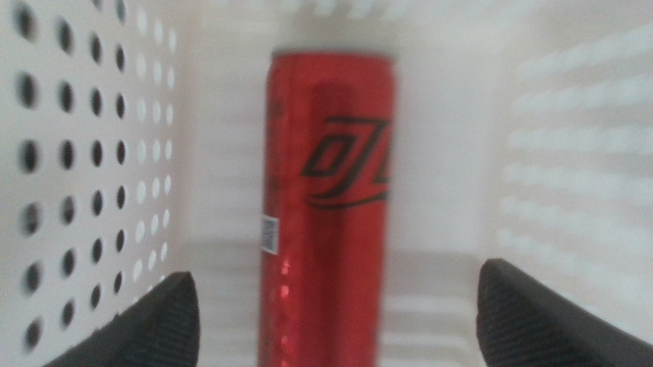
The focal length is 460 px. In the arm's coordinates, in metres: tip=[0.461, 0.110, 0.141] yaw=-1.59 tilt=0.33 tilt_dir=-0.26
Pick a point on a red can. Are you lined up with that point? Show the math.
Red can: at (327, 204)
Spot straight below the gripper: (324, 257)
Error right in the image ≈ 0.002 m
Error up in the image ≈ 0.021 m
Image right, in the arm's axes = (cos(yaw), sin(yaw)) = (cos(-1.59), sin(-1.59)) = (-0.019, -1.000)
Image up, in the arm's axes = (-sin(yaw), cos(yaw)) = (1.000, -0.019)
Move = error right · image right + error up · image up = 0.002 · (-0.019, -1.000) + 0.021 · (1.000, -0.019) = (0.021, -0.002) m
Goal = tip + move = (0.461, 0.110) + (0.021, -0.002) = (0.482, 0.108) m
Distance to move = √(0.021² + (-0.002)²) = 0.021 m
Lined up (within 0.02 m)? 0.021 ≥ 0.02, so no
